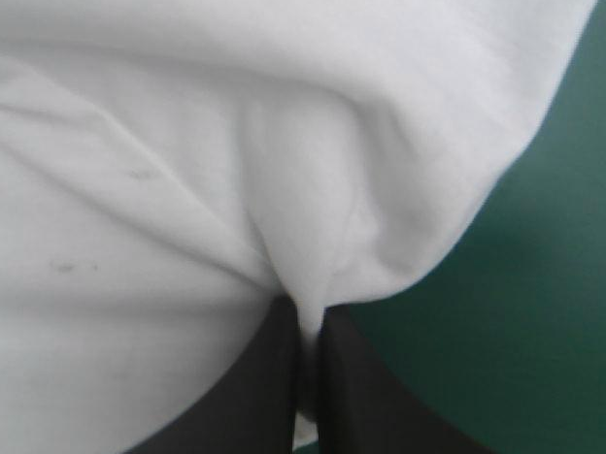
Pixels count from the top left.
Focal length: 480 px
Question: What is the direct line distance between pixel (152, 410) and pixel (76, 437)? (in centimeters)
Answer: 2 cm

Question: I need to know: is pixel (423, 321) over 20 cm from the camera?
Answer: no

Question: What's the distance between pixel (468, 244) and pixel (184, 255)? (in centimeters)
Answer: 6 cm

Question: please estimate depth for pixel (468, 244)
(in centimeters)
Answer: 10 cm

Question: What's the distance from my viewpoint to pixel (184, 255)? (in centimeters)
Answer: 11 cm

